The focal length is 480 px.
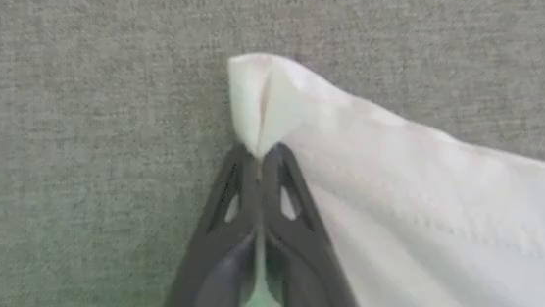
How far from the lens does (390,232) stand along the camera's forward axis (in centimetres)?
10.3

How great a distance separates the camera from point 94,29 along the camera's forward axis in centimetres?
10.2

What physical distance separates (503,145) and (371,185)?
0.099ft

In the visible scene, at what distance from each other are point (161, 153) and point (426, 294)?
6.2 cm

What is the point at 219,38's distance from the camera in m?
0.103

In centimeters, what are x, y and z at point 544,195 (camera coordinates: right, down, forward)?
(5.8, 0.9, 10.7)

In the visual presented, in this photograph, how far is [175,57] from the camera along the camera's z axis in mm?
102

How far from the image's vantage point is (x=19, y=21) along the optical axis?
0.101 metres

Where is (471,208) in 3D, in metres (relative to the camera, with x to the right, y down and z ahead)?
(0.042, 0.011, 0.104)

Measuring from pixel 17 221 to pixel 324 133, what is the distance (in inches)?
2.66

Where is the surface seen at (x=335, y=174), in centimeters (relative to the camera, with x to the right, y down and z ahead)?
(1.3, 0.4, 10.4)

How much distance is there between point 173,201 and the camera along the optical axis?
0.325ft

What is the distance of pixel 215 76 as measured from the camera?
0.103 meters

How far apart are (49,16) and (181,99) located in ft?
0.116

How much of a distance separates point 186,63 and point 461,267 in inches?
2.84

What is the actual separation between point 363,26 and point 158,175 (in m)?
0.055

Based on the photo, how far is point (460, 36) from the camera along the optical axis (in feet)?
0.351

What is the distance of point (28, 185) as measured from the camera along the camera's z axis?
0.098m
